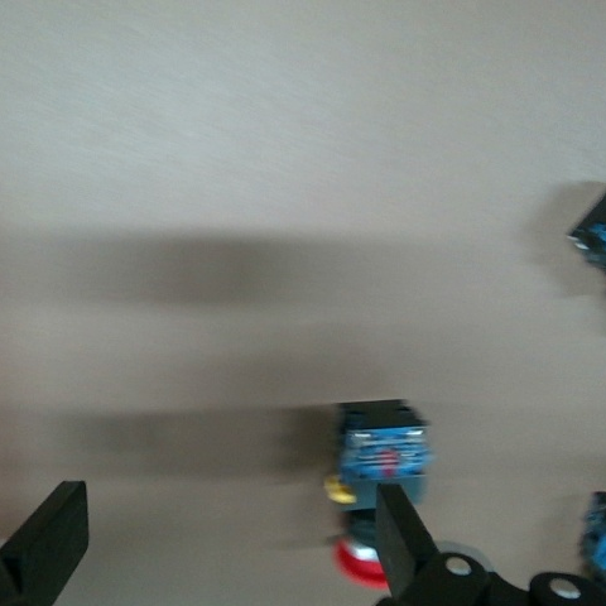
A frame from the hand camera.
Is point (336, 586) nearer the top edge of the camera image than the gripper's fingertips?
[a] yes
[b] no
b

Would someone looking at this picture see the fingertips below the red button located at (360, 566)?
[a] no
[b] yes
a

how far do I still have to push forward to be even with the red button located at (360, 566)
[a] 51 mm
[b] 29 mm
a

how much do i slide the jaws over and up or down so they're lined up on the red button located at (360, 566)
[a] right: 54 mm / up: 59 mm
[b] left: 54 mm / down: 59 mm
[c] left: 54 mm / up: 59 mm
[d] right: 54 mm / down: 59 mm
d

